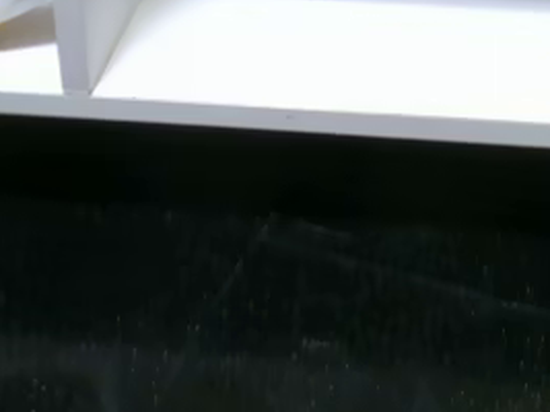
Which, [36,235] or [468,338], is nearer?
[468,338]

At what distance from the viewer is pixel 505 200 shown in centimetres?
41.5

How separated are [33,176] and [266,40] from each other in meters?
0.164

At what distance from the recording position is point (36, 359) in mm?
289

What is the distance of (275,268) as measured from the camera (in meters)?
0.352

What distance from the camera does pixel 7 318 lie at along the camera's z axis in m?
0.307

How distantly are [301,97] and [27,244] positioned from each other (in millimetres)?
165

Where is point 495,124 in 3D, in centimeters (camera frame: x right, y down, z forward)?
(9.6, -3.6, 30.9)

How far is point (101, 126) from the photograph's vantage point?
0.448 m

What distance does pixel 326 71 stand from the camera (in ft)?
1.105

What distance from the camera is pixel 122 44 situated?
1.144 ft

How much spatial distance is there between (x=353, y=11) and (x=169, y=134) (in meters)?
0.141

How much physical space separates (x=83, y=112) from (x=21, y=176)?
0.386 feet

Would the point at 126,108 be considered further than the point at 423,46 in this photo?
No

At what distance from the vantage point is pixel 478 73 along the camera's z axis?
345 mm

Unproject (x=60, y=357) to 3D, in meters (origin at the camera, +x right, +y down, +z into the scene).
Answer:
(-0.096, 0.068, 0.291)

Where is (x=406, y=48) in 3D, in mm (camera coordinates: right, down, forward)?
(68, -83, 366)

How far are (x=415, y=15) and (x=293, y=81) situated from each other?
0.385 ft

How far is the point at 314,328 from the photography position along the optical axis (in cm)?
32.0

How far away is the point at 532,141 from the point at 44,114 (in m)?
0.221

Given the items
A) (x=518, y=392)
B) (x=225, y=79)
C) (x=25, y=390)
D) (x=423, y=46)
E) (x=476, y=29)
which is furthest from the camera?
(x=476, y=29)

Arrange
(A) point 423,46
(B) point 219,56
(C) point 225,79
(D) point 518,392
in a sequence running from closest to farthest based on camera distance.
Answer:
(D) point 518,392 < (C) point 225,79 < (B) point 219,56 < (A) point 423,46

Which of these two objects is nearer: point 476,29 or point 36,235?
point 36,235
